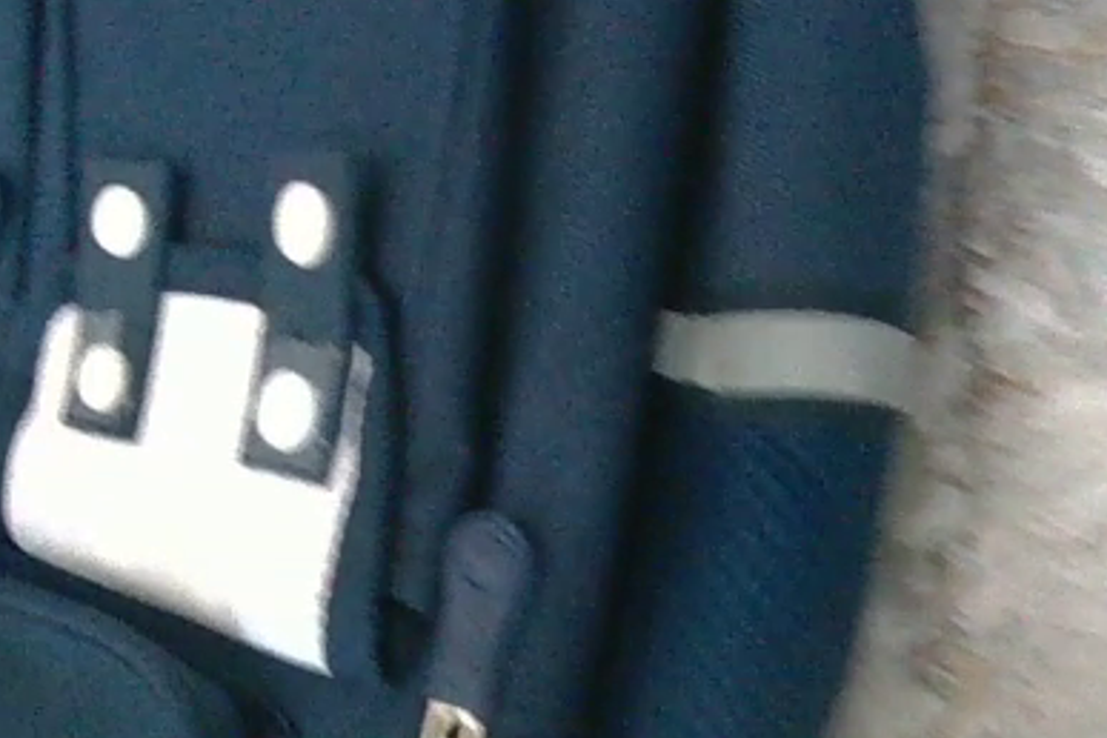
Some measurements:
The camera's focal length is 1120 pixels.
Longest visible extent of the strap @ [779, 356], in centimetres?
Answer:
3.6 centimetres.
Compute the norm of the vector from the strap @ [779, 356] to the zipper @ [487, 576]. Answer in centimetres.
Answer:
5.3 centimetres.
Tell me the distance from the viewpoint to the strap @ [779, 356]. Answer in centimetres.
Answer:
15.4 centimetres.
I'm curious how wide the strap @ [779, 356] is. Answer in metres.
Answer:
0.012 metres.
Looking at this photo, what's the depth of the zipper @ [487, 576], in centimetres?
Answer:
16.8 centimetres.
